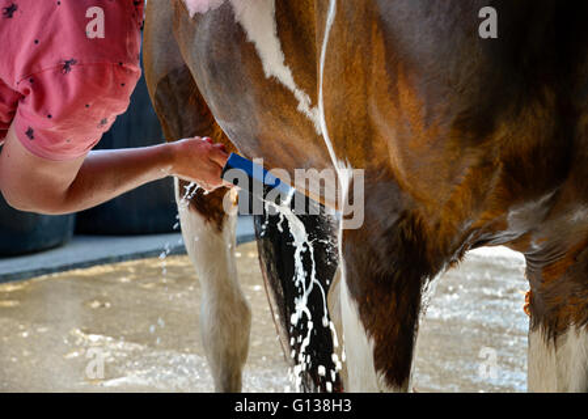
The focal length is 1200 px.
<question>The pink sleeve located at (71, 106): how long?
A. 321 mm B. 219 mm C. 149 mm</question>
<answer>B.</answer>
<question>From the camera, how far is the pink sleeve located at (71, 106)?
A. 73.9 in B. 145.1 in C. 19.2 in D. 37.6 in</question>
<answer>A.</answer>
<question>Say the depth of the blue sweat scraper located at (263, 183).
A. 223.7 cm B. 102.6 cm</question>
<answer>A.</answer>
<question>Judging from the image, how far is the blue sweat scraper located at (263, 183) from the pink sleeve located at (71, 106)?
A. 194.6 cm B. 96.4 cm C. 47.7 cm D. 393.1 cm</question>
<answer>C.</answer>
